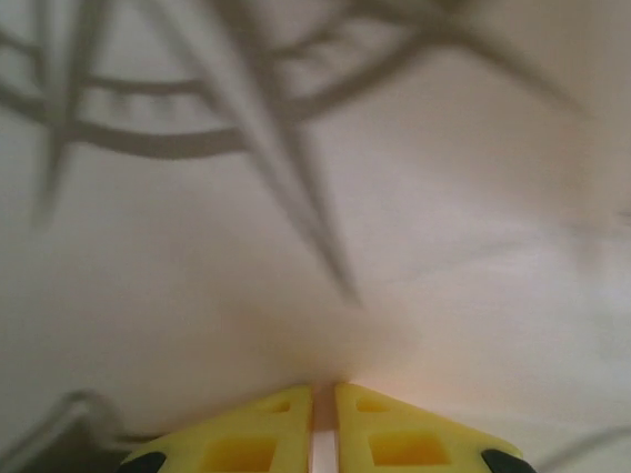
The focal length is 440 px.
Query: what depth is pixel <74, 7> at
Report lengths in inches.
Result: It's roughly 2.8 in from the lens.
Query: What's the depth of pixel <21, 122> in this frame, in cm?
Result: Around 6.7 cm.
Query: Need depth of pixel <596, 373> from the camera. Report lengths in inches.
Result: Roughly 3.9 in from the viewpoint.
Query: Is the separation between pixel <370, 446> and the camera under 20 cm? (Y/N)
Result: Y
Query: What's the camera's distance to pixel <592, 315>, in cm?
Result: About 9.6 cm.
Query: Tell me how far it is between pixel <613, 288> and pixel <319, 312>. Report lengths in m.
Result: 0.067 m or so.
